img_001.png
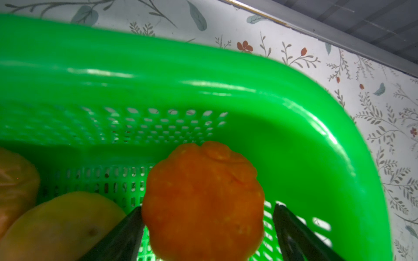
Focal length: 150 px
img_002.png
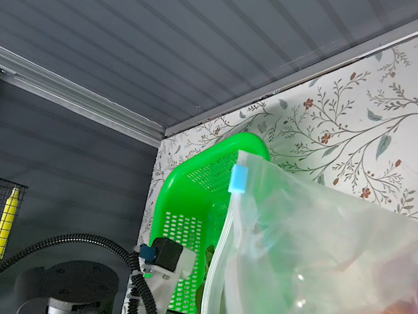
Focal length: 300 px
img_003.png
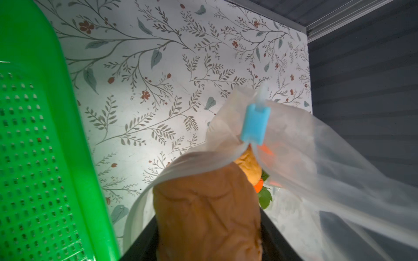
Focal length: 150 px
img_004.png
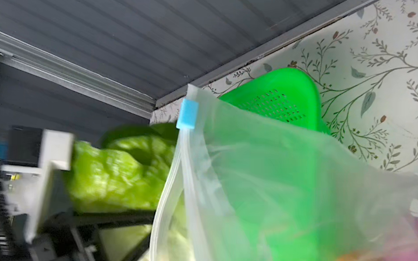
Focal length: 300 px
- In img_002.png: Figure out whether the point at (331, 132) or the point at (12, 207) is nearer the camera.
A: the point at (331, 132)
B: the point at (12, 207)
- A
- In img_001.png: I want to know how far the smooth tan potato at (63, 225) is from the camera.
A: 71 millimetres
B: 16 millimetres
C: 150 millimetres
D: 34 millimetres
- A
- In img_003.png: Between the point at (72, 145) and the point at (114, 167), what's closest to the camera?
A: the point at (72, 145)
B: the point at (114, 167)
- A
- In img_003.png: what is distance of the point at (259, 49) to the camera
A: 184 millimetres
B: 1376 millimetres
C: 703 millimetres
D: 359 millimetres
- D
